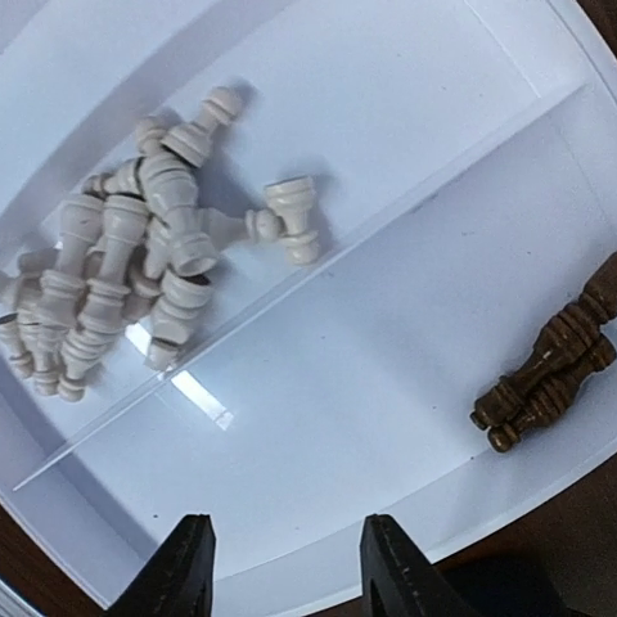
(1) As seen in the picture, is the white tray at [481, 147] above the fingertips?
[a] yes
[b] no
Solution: [a]
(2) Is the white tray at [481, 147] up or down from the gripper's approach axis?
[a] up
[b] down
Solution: [a]
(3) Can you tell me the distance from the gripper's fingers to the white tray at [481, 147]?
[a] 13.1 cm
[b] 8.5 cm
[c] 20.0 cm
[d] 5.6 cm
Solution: [a]
